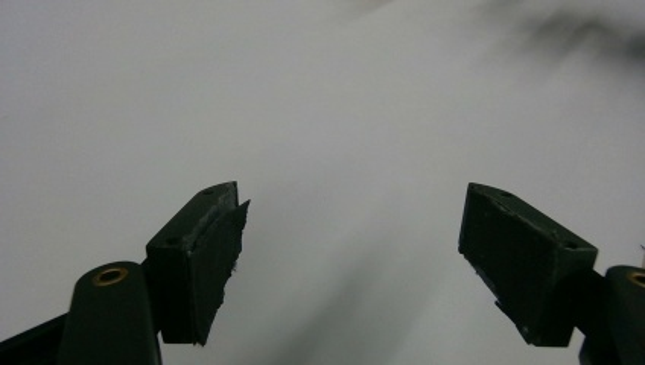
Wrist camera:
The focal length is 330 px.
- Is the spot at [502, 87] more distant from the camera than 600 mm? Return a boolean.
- false
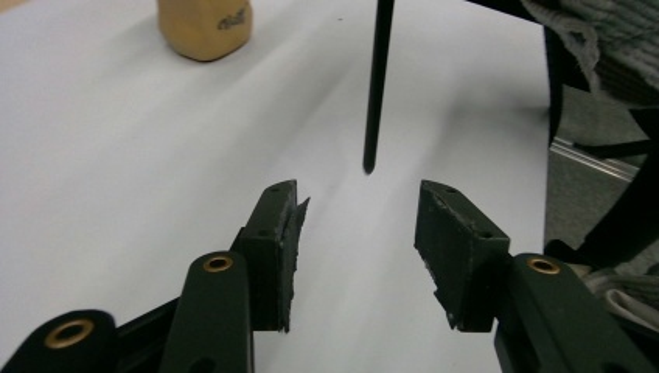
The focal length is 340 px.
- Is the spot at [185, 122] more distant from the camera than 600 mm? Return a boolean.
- false
